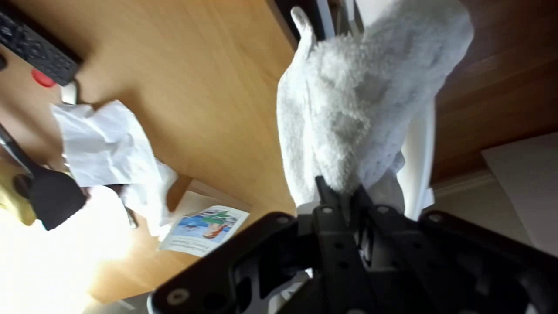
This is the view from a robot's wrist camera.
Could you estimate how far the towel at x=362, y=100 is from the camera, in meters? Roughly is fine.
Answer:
Roughly 0.14m.
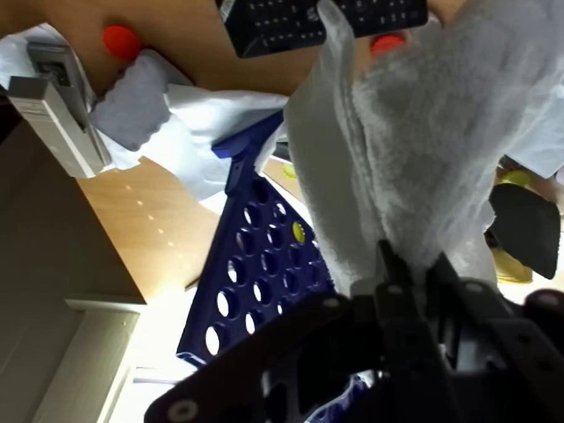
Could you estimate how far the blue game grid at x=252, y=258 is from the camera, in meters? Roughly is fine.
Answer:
Roughly 0.41m.
